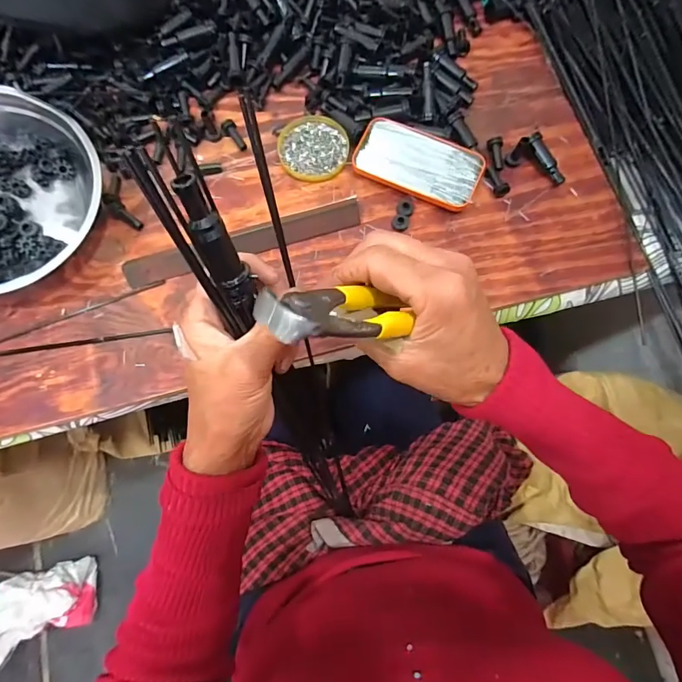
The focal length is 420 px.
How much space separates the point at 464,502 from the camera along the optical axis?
486 millimetres

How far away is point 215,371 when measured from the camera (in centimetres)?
25.2

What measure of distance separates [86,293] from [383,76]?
43.5cm

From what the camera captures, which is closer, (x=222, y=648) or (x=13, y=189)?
(x=222, y=648)

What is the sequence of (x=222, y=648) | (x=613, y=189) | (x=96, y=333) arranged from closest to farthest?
(x=222, y=648) → (x=96, y=333) → (x=613, y=189)

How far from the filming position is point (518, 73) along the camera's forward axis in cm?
54.9

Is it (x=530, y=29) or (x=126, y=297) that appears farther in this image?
(x=530, y=29)

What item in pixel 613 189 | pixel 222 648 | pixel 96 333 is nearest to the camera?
pixel 222 648

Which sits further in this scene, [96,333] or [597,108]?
[597,108]

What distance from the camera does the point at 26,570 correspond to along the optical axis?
3.503 feet

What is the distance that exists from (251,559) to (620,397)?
574mm

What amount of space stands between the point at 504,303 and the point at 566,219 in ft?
0.422

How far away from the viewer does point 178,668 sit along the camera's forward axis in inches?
11.28

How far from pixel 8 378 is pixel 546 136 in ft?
2.226

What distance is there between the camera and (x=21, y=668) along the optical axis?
1.009 meters

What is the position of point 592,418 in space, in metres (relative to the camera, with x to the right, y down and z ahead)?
(0.166, 0.051, 0.277)

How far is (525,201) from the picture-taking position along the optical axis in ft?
1.631

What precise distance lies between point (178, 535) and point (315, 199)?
379mm

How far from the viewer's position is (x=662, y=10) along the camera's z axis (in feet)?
1.661

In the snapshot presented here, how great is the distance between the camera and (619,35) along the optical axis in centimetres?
51.9

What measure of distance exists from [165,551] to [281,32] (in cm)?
57.2

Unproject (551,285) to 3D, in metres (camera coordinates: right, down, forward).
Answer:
(0.236, -0.062, 0.472)

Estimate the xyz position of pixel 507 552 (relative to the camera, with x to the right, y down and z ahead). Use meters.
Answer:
(0.211, 0.267, 0.532)
